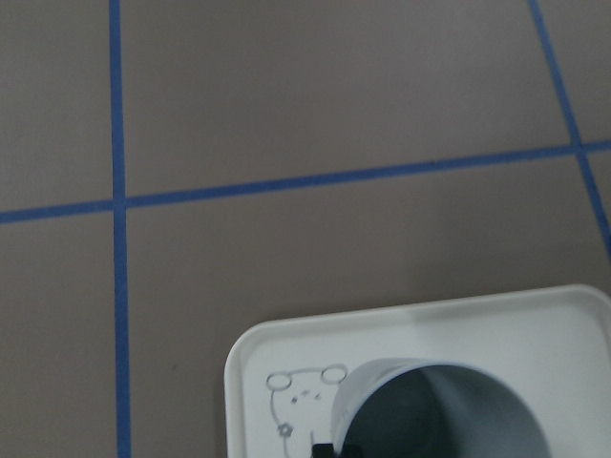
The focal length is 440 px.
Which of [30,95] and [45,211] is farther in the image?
[30,95]

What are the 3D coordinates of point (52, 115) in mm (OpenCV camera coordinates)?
(-221, -101, 386)

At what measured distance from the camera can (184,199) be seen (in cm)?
37.0

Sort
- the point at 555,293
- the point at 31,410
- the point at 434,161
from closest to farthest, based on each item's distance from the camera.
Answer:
the point at 31,410 < the point at 555,293 < the point at 434,161

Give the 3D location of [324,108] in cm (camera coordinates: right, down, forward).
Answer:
(1.6, -11.1, 39.9)

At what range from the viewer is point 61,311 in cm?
34.1

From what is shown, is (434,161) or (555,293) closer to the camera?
(555,293)

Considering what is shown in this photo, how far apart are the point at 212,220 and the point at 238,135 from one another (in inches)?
3.15

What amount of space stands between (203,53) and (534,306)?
0.360 meters

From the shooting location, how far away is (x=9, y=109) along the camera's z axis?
1.266 feet

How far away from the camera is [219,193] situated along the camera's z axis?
0.373 meters

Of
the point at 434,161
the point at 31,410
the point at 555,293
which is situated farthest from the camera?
the point at 434,161

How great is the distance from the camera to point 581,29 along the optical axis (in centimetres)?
43.5

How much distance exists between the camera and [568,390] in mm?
339

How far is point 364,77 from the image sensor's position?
409 millimetres

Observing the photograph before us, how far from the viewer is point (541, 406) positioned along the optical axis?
33.5 centimetres

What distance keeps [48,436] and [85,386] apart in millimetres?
41

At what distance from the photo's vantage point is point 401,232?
370 millimetres

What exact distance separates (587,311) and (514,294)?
0.208 feet

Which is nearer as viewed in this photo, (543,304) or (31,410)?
(31,410)

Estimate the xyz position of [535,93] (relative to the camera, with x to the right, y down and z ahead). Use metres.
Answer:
(0.213, -0.128, 0.412)

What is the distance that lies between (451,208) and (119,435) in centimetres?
31.2

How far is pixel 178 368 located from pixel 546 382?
28.1cm
